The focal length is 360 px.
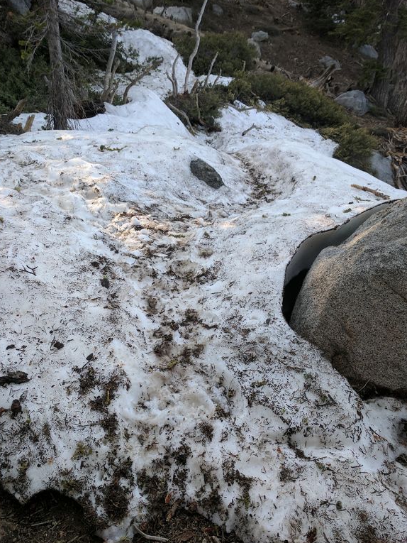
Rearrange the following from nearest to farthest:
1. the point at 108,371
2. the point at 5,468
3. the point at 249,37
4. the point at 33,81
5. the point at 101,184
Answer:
the point at 5,468, the point at 108,371, the point at 101,184, the point at 33,81, the point at 249,37

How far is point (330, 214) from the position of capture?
5.89 meters

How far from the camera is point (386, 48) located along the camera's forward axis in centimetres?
1696

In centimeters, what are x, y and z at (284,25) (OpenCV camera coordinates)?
(576, -1742, 2468)

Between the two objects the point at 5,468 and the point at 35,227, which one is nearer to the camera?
the point at 5,468

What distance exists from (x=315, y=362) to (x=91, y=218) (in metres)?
3.82

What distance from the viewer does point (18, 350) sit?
11.1 ft

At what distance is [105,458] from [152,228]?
3.51 metres

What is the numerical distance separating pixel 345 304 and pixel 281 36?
25.8 meters

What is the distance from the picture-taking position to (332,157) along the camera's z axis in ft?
38.6

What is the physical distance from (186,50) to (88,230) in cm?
1415

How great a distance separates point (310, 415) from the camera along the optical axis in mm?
3279

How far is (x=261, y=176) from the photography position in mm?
8871

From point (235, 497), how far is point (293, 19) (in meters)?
31.0

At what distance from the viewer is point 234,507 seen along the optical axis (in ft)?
9.20

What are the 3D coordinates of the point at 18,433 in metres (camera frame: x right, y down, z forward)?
(-1.50, 1.31, 2.94)

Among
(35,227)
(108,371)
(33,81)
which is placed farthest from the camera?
(33,81)

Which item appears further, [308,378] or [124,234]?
[124,234]

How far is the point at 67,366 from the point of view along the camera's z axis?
3.41 m

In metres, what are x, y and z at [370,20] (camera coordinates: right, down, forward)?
(7.52, -11.28, 15.63)

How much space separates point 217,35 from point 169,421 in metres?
18.8

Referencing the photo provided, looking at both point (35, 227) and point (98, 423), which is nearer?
point (98, 423)

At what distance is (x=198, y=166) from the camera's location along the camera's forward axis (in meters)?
7.66
